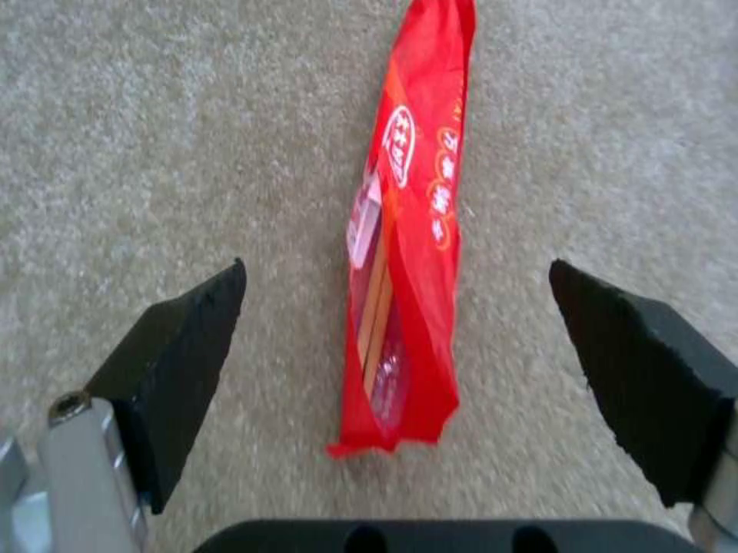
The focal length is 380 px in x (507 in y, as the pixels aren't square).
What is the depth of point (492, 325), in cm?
20.4
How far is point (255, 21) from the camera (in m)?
0.234
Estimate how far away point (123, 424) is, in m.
0.069
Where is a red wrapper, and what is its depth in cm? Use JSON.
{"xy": [408, 254], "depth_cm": 16.3}
